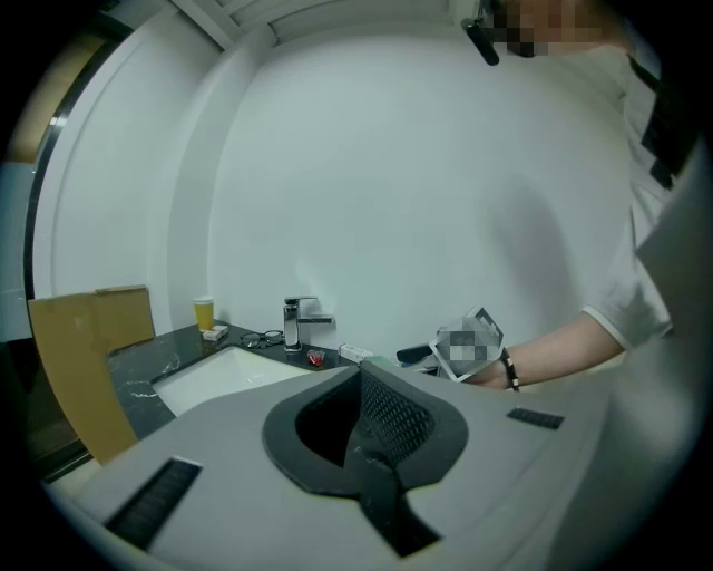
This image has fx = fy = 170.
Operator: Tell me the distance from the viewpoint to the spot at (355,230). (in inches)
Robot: I'd say 20.1 inches.
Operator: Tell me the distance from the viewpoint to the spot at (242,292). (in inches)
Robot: I'd say 23.7 inches.
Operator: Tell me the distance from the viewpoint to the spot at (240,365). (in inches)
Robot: I'd say 15.7 inches.
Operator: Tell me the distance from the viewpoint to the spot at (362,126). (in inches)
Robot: I'd say 18.8 inches.
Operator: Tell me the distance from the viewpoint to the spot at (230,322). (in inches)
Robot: I'd say 24.9 inches.
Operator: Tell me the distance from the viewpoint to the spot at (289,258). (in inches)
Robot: I'd say 21.9 inches.
